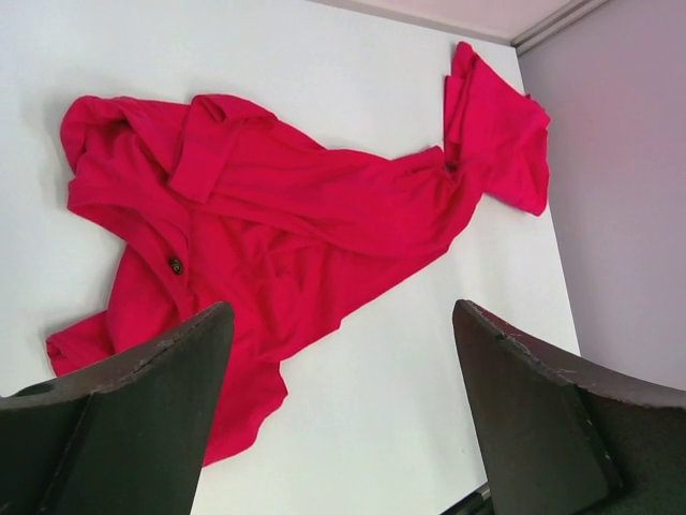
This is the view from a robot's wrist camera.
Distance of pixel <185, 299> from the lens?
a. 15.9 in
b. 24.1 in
a
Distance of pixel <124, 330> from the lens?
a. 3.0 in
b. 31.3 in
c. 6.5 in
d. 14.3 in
d
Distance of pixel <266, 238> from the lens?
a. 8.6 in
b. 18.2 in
b
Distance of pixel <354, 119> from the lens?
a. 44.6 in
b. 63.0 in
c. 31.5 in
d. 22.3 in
d
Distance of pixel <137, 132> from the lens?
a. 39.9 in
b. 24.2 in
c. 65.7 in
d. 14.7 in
d
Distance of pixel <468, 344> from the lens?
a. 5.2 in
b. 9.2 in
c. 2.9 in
a
